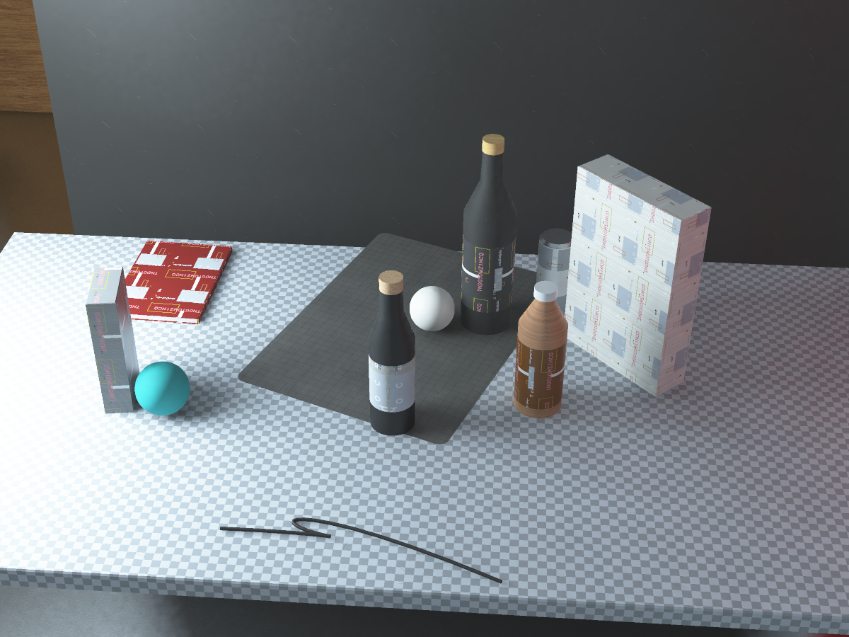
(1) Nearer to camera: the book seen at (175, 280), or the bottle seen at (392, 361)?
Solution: The bottle.
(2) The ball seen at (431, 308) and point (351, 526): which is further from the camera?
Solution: The ball seen at (431, 308).
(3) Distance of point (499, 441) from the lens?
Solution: 5.4ft.
